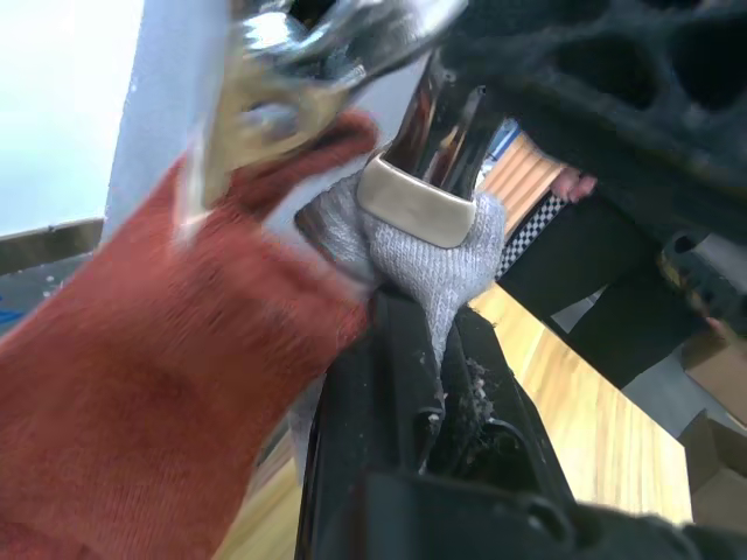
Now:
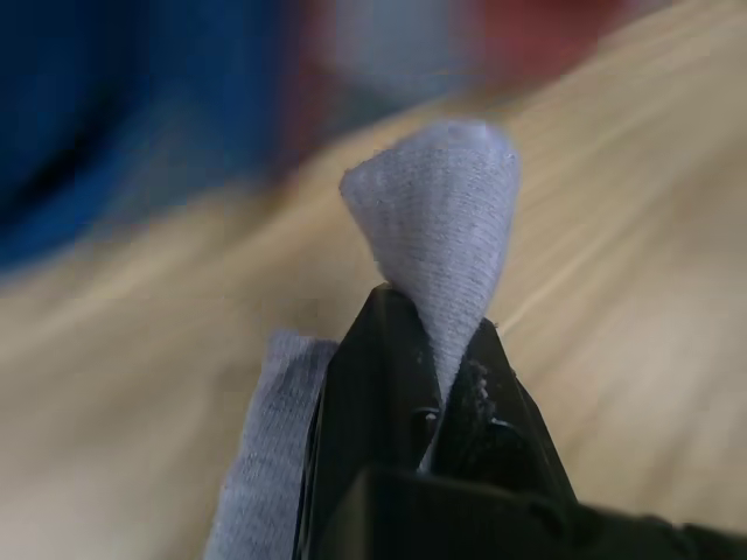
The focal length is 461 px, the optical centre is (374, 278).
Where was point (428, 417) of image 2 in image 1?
on the gripper
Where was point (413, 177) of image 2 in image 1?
moved
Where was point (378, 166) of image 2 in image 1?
moved
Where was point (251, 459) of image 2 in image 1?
moved
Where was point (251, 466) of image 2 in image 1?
moved
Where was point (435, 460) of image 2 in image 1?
on the gripper
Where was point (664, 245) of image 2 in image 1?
out of view
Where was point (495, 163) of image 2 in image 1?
moved
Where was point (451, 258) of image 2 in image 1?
moved
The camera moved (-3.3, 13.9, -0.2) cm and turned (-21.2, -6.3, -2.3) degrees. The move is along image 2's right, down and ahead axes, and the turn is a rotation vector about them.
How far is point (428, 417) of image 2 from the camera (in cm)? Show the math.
In image 1: it moves with the camera, so can't triangulate
Depth by eye: about 5.7 cm
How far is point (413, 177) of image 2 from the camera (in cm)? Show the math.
In image 1: it moved, so can't triangulate
Depth by eye: about 7.5 cm
